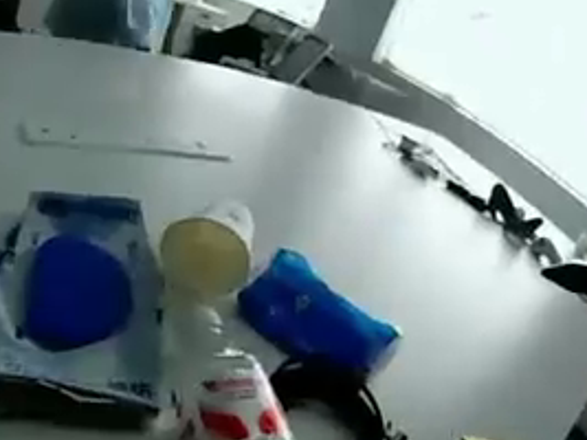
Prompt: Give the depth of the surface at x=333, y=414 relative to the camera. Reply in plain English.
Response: Roughly 330 millimetres.

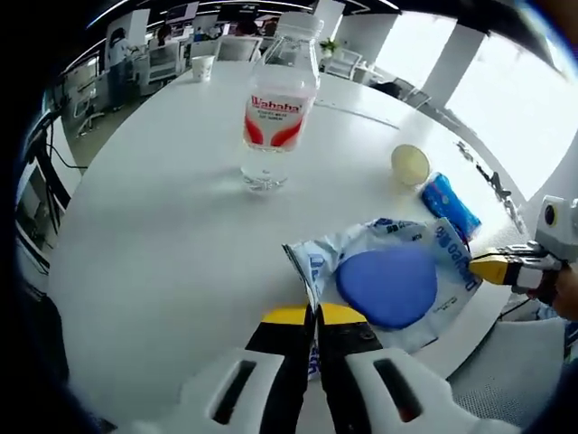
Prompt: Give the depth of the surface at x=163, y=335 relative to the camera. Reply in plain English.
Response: Roughly 97 millimetres.

